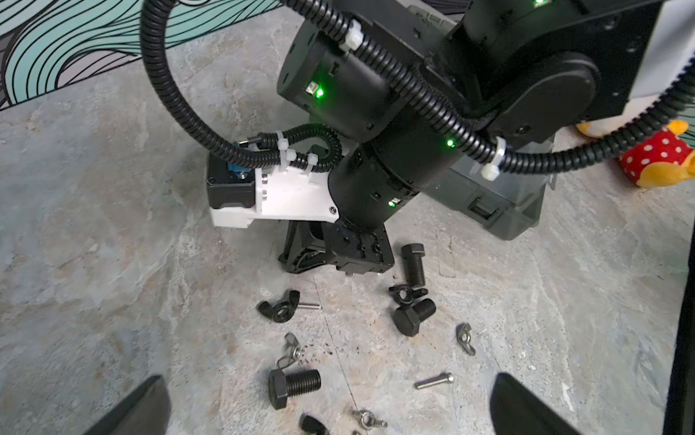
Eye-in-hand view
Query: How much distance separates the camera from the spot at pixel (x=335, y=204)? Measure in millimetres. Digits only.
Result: 253
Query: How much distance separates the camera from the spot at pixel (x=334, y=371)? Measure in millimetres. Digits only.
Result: 303
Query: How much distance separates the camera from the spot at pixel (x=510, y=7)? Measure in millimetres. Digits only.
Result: 152
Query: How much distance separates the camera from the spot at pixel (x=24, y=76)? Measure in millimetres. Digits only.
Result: 370
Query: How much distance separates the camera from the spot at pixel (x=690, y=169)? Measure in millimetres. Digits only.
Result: 479
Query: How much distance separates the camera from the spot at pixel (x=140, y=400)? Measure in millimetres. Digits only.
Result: 82
